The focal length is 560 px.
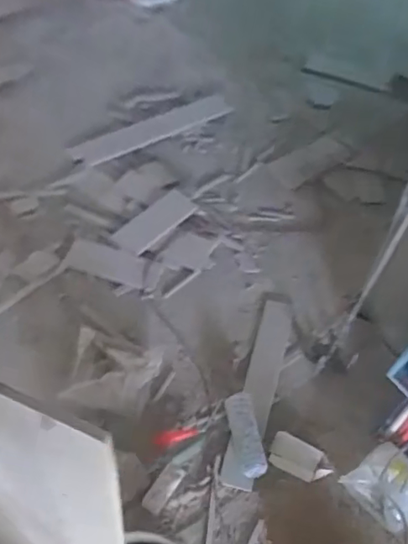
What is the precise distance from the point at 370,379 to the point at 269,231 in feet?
1.876

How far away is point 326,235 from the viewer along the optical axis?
69.93 inches

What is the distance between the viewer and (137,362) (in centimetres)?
151.2

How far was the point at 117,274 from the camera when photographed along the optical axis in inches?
66.60

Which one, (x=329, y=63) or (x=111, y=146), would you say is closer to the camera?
(x=111, y=146)

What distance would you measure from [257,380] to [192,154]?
0.827 meters

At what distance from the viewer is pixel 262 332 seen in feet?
5.137

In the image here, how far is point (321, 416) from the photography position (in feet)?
4.606

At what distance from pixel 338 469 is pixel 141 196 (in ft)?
3.536

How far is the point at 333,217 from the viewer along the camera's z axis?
5.965 feet

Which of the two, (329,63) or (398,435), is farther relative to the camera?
(329,63)

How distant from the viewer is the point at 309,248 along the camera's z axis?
1751 mm

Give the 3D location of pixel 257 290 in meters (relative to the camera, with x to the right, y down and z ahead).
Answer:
(0.159, 0.062, 1.695)

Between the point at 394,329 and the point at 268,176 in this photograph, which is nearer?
the point at 394,329

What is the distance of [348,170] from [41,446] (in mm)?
1674

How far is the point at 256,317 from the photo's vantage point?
162.5cm

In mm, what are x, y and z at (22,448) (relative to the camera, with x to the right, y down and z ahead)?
(-152, 147, 457)

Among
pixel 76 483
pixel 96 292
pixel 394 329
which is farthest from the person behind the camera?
pixel 96 292

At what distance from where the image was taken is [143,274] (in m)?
1.703

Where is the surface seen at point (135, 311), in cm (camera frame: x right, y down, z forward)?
(-19.2, 12.1, 163.0)

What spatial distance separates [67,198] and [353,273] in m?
0.866

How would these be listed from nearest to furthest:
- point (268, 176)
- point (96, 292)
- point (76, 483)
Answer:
point (76, 483) → point (96, 292) → point (268, 176)

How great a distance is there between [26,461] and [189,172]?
5.028 feet
